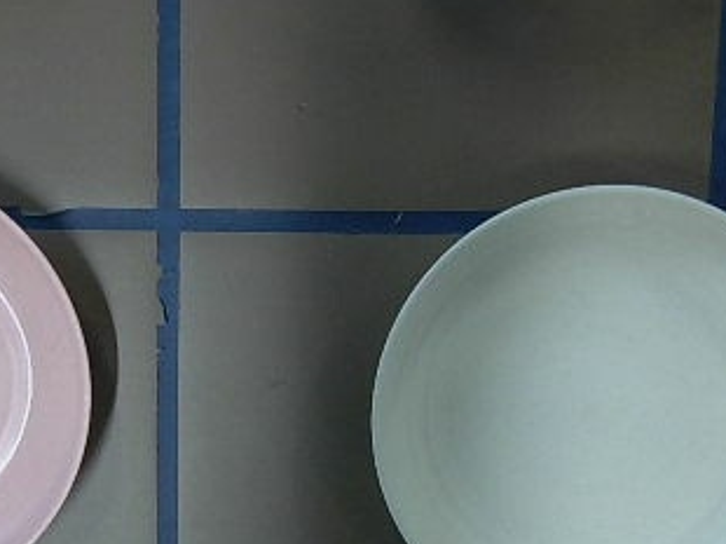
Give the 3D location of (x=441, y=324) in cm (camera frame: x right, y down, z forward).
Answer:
(3.4, 2.3, 47.8)

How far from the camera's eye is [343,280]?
48.9 cm

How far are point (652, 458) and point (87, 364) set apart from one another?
25.7 cm

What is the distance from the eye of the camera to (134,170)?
47.8 centimetres

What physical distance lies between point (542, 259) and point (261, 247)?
0.12 m

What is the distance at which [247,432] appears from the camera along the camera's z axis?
49.2cm

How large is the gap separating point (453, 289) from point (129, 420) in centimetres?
15.8

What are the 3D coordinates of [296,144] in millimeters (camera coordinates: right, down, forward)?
(-30, -56, 482)

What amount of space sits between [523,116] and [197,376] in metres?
0.19

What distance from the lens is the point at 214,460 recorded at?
49.2cm

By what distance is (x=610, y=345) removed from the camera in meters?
0.49

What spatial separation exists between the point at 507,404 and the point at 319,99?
0.16 metres

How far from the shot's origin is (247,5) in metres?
0.47

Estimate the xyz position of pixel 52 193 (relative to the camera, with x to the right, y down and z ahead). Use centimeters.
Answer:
(-13.8, -3.5, 47.7)

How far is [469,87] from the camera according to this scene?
1.590 ft

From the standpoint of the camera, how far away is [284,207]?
0.48 meters

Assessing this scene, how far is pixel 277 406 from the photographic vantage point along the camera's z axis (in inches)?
19.36

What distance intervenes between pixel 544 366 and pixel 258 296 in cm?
13.2
